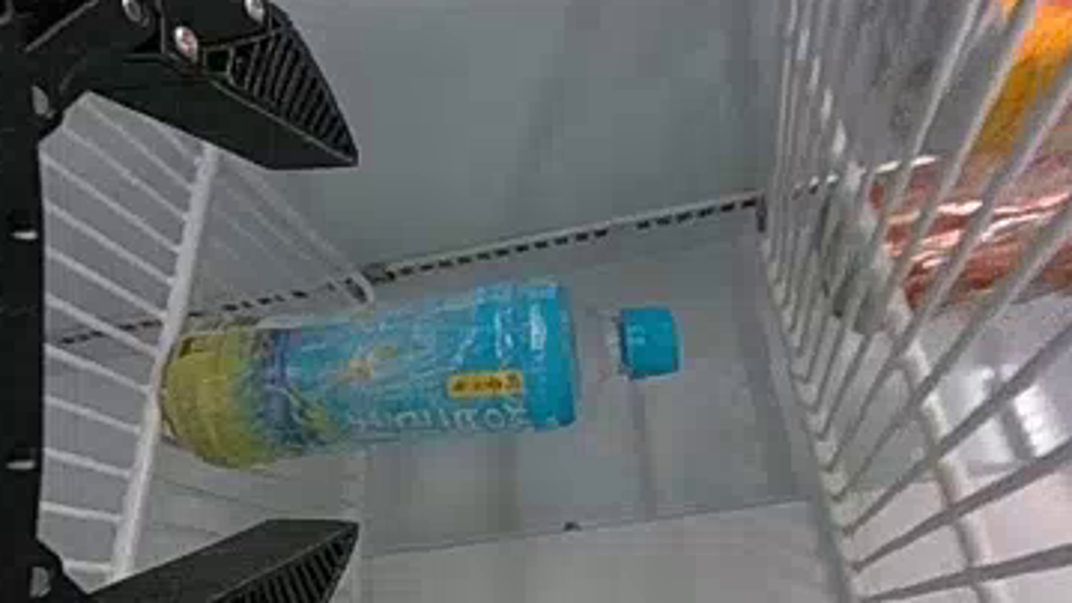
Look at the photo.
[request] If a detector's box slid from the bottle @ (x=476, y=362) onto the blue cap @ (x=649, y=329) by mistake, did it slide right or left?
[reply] Right.
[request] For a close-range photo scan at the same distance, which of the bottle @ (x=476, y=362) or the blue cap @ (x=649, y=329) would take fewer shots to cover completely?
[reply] The blue cap.
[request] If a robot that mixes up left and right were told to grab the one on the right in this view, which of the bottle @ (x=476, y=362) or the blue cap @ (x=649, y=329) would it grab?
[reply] The bottle.
